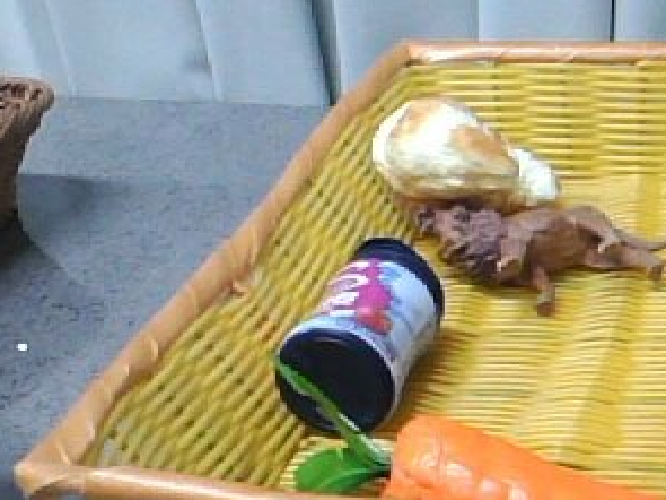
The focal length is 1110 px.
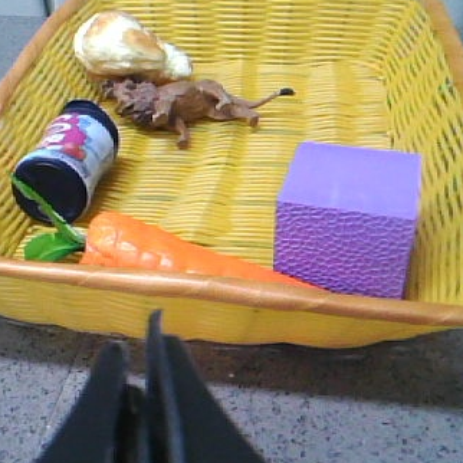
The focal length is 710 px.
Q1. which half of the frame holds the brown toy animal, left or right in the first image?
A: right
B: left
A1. A

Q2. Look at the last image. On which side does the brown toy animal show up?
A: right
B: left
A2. B

